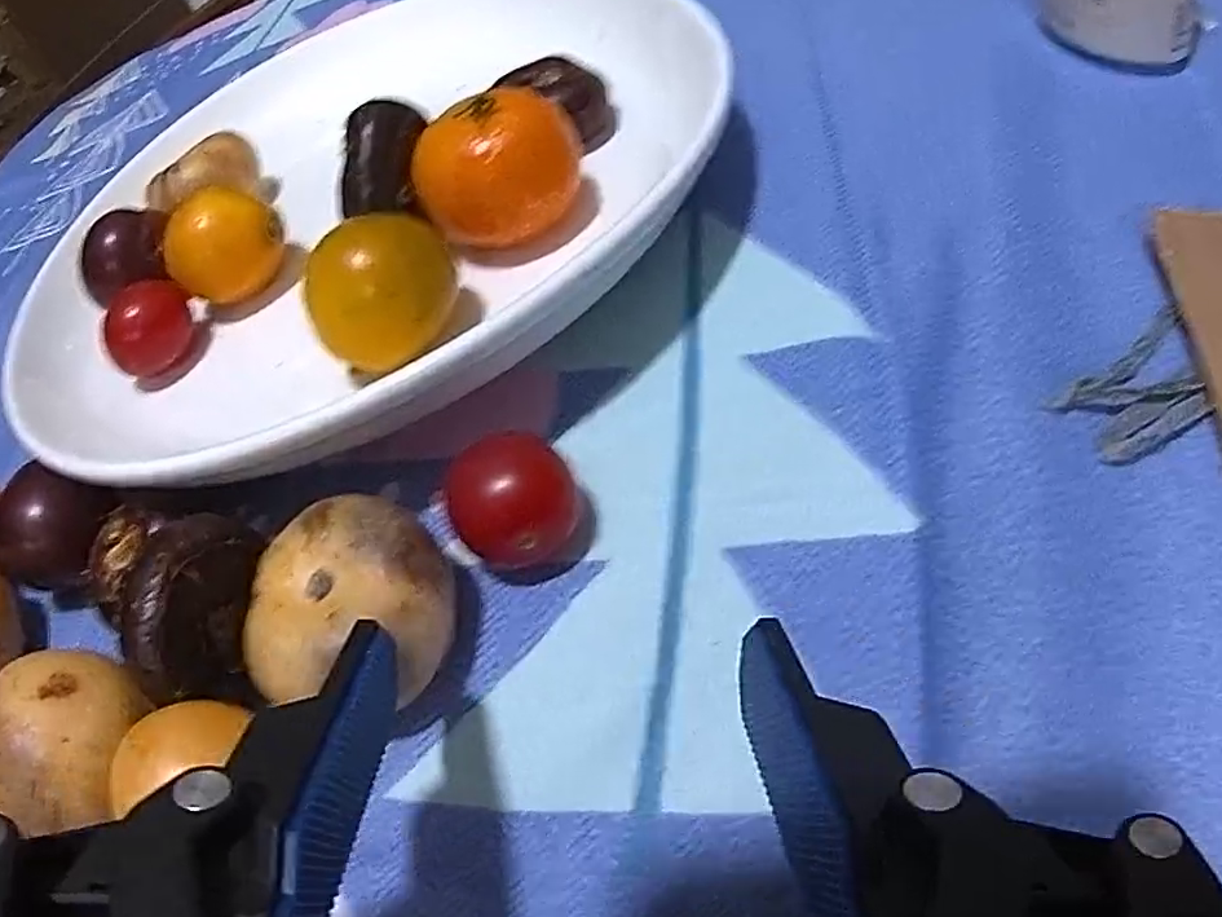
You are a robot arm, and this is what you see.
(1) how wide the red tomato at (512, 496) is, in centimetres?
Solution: 2.5 cm
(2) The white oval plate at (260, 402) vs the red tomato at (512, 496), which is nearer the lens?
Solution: The red tomato
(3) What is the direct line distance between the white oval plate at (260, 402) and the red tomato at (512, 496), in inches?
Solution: 3.8 in
